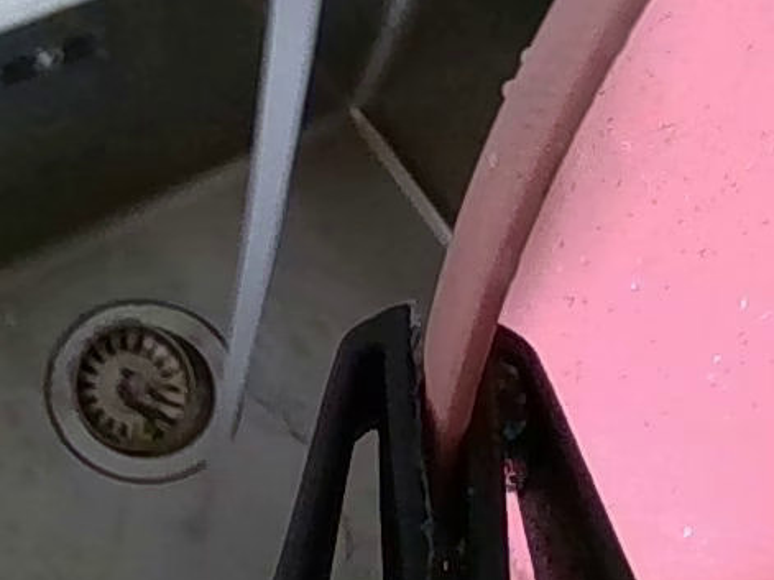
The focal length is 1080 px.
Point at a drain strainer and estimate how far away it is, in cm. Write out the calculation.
Position in the image: (137, 357)
Edges: (113, 476), (147, 303)
Span in pixels = √((147 - 113)² + (476 - 303)²) = 176 px
Real span ≈ 10.4 cm
Depth = focal length × real span / span in pixels = 1080 × 10.4 / 176 = 63.8 cm
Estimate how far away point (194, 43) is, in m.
0.518
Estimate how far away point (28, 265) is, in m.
0.610
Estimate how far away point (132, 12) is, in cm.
46.7
